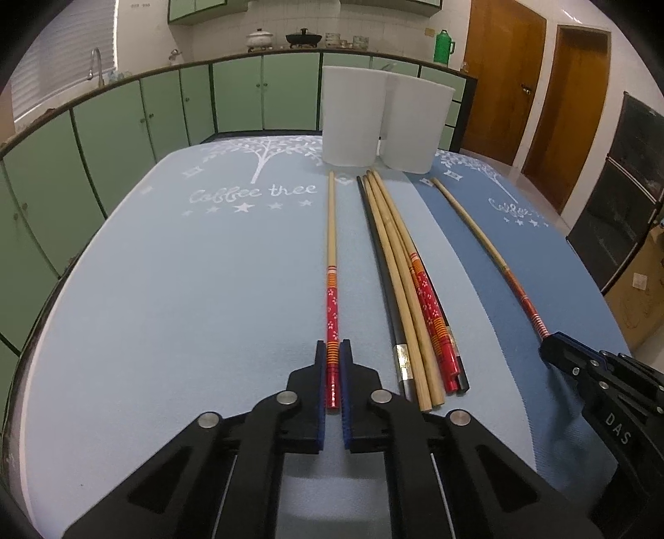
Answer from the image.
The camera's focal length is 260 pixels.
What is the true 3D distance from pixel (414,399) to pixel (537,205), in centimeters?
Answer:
227.8
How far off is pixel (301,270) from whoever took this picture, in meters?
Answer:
0.167
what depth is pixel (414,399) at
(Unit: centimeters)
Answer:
11.1
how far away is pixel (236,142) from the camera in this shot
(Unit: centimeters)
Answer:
32.8
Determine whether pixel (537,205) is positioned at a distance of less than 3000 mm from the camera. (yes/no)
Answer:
Yes.
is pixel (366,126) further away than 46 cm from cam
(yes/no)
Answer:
No.
